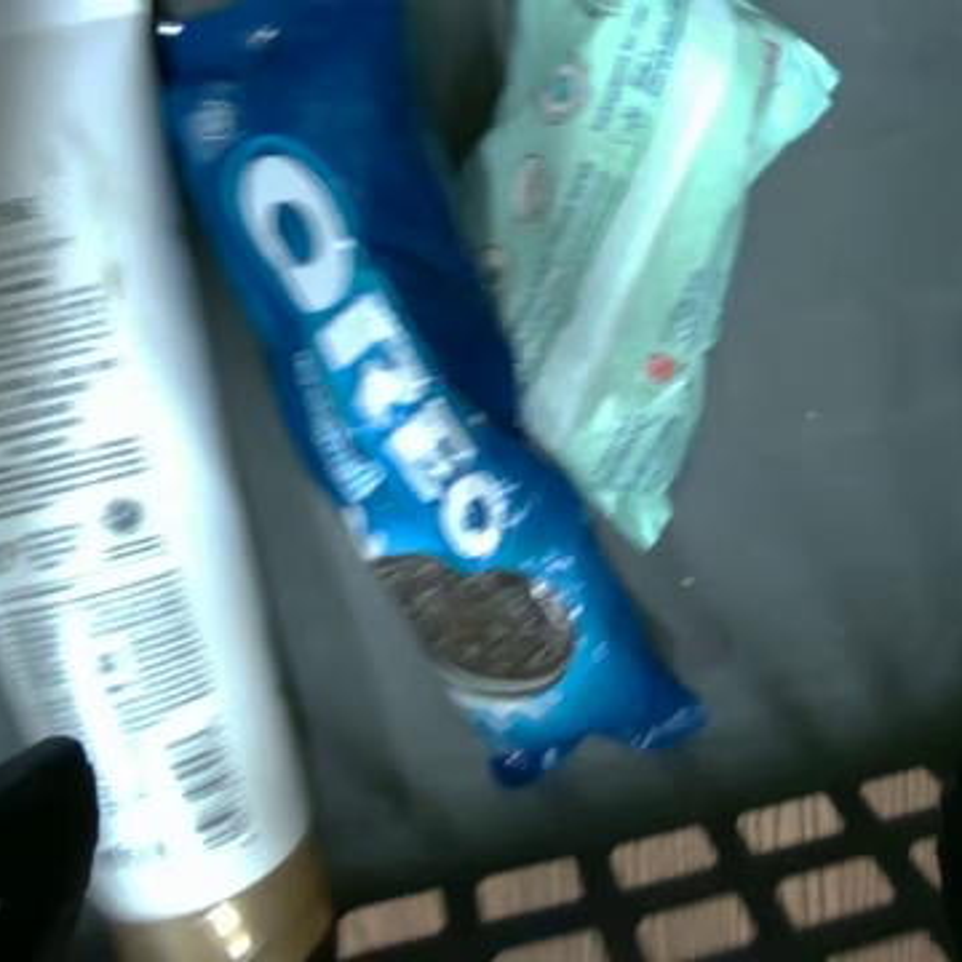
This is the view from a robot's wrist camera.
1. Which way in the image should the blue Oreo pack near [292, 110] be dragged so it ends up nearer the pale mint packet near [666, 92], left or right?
right
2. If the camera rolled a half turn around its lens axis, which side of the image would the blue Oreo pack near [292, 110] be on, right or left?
right
